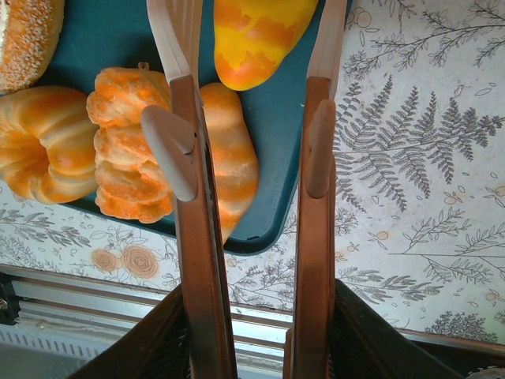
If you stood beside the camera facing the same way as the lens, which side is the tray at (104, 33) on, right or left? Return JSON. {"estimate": "left"}
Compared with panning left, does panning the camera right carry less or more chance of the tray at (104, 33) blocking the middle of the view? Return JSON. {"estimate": "less"}
